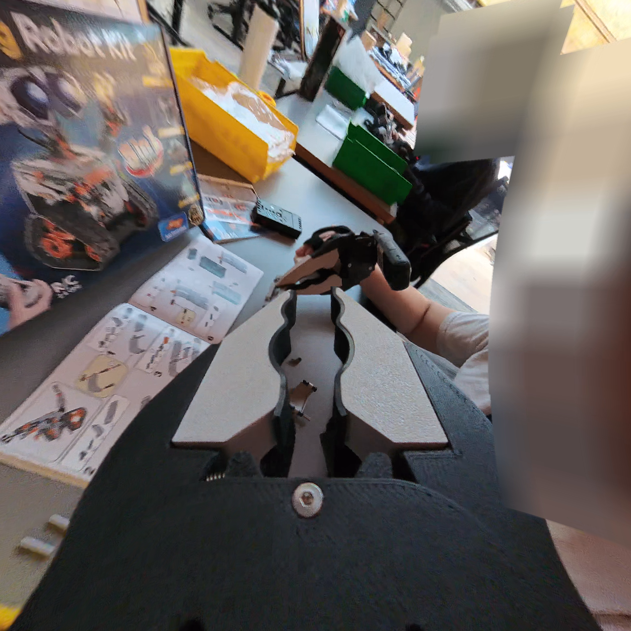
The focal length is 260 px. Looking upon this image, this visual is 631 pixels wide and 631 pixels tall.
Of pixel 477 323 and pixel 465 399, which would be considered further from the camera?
pixel 477 323

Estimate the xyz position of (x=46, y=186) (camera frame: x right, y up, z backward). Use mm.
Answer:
(-244, 117, -240)

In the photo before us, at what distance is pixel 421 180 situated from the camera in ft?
3.806

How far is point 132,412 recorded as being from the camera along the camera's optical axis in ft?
0.911

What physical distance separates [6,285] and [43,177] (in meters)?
0.101

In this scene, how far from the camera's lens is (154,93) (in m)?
0.309

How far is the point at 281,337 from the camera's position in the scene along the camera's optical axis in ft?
0.331

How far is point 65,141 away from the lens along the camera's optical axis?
24.4 cm

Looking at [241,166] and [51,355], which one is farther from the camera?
[241,166]

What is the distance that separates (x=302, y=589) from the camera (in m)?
0.040

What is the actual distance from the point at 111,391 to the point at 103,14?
0.361m

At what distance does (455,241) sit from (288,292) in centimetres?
145.6

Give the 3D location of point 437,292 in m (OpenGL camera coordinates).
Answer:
(1.176, 0.217, -2.557)

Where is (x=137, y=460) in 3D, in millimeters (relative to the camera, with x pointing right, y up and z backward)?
(-41, -33, -60)

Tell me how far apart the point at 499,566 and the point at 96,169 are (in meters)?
0.393

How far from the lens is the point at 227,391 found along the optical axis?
0.252ft

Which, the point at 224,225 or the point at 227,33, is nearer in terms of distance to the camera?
the point at 224,225

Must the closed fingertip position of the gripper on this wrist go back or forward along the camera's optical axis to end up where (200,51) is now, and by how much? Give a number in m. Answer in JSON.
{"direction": "forward", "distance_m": 0.470}

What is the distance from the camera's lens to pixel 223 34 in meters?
3.274

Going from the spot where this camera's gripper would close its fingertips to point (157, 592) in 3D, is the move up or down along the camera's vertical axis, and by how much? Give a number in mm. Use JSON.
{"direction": "down", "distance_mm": 56}

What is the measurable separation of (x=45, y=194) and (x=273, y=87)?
1114mm

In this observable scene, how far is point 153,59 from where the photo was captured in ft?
0.976

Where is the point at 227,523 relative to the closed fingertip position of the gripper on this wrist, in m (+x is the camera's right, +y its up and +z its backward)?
(-0.015, -0.051, 0.106)

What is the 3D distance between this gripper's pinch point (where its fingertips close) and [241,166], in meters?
0.586

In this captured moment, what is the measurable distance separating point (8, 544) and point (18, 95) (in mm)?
347

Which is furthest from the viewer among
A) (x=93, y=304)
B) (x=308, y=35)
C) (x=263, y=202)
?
(x=308, y=35)

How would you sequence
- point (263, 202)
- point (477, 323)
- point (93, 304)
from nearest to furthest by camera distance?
point (93, 304) → point (477, 323) → point (263, 202)
